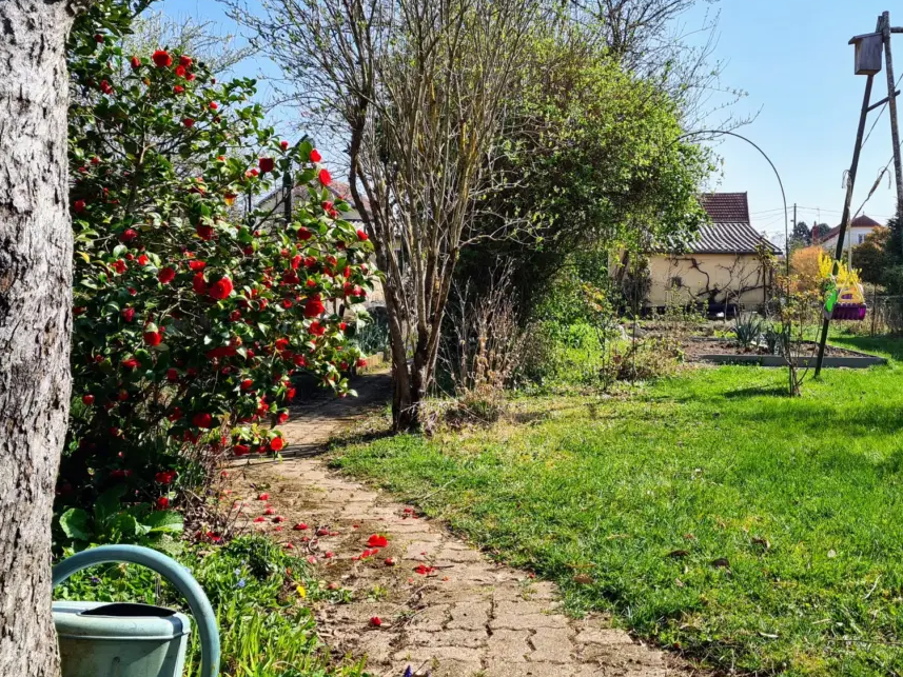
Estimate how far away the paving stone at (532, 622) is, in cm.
353.9
